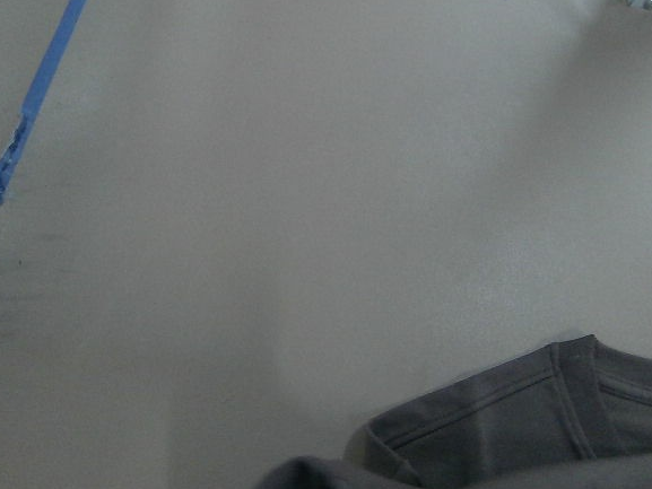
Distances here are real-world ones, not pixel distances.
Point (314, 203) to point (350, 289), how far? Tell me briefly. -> Best guess: 5.2cm.
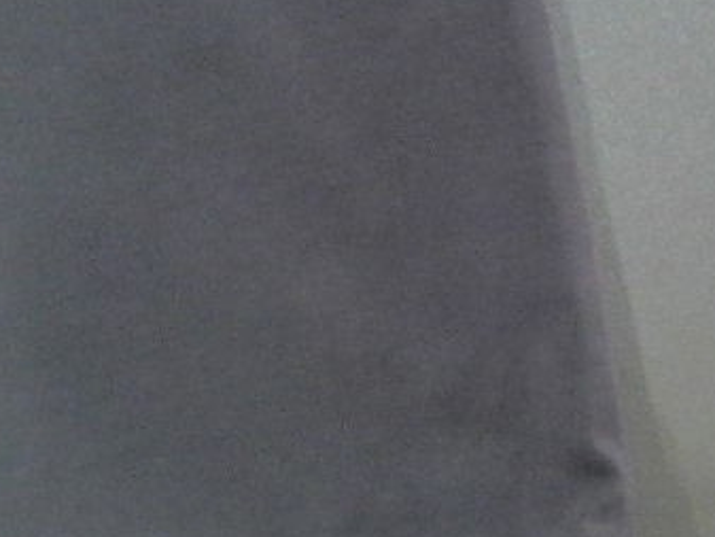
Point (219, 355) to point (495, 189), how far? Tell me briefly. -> Best guess: 6.4cm.
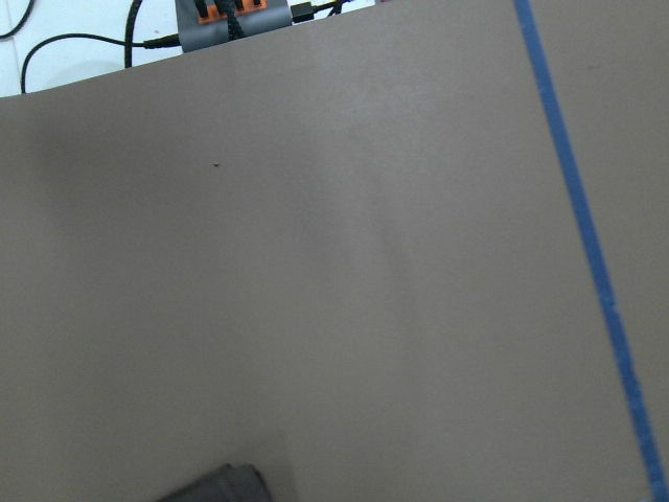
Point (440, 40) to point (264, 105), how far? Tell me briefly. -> Best guess: 12.3cm.
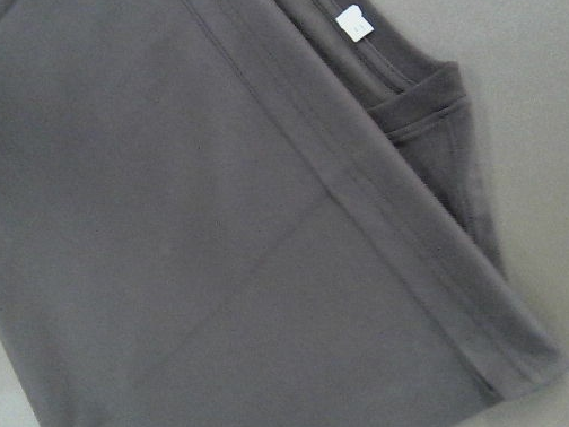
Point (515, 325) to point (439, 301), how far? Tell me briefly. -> Best guess: 3.6cm.
